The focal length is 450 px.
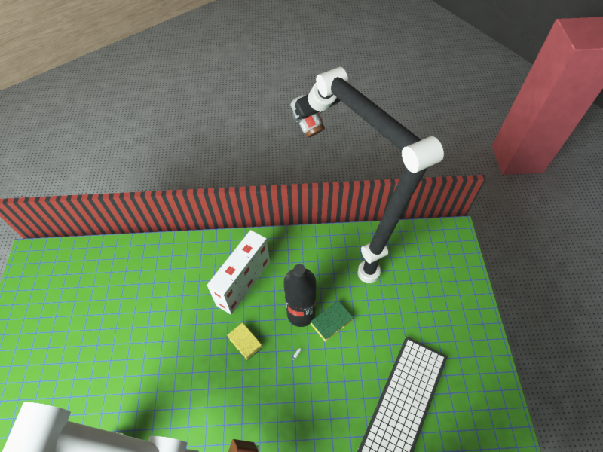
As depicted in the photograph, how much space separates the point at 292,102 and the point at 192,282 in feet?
2.159

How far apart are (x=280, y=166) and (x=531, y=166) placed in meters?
1.449

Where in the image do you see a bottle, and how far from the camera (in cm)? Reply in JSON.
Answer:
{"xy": [300, 295], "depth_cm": 119.3}

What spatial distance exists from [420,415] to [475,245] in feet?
1.987

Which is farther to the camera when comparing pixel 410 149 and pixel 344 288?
pixel 344 288

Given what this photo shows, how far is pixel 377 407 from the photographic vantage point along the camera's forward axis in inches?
49.35

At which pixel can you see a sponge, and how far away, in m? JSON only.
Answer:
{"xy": [245, 341], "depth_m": 1.336}

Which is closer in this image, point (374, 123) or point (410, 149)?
point (410, 149)

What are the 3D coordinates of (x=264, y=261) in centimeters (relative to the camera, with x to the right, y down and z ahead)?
(-11.8, 11.3, 146.1)

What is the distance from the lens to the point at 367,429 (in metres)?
1.225

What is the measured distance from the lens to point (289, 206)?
1555 millimetres

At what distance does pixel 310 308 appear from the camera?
129.4 centimetres

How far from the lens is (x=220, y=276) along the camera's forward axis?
131.2 centimetres

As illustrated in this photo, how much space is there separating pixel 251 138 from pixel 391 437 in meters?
2.039

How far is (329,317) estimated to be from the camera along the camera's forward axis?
1382mm

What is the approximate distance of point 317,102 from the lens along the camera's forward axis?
1.174 m

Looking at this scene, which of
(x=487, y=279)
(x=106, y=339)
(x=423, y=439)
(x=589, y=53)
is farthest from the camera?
(x=589, y=53)

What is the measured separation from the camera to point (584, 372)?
2049 millimetres

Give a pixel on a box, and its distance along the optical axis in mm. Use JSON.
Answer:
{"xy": [240, 272], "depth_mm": 1318}

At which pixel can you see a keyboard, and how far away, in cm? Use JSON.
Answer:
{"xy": [405, 399], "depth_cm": 126.1}

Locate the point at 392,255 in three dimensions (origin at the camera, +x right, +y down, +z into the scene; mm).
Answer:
(305, 100, 1520)
